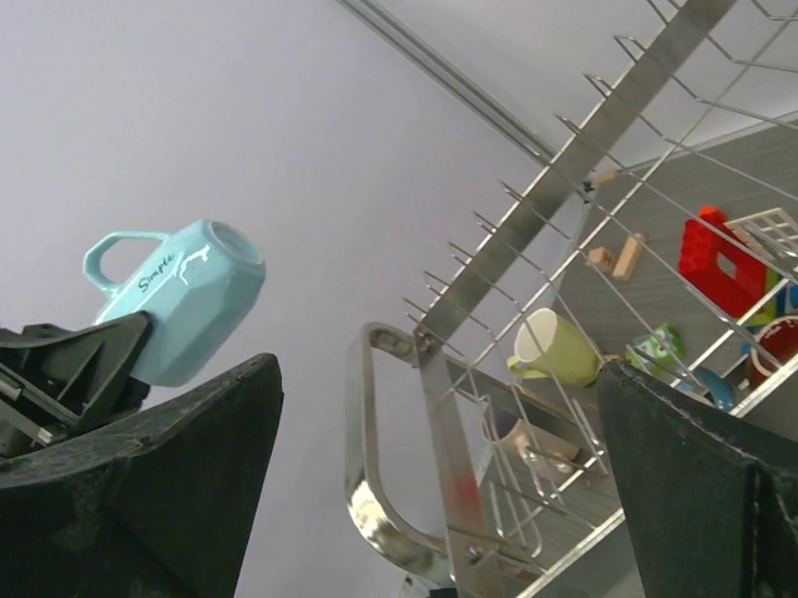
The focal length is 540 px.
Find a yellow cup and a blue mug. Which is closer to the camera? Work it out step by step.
Yellow cup: pixel (552, 333), depth ~ 72.4 cm
Blue mug: pixel (196, 283), depth ~ 37.2 cm
Compare the depths: 37.2 < 72.4
Answer: blue mug
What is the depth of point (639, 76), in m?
0.363
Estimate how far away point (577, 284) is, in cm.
92.4
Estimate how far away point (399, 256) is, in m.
0.910
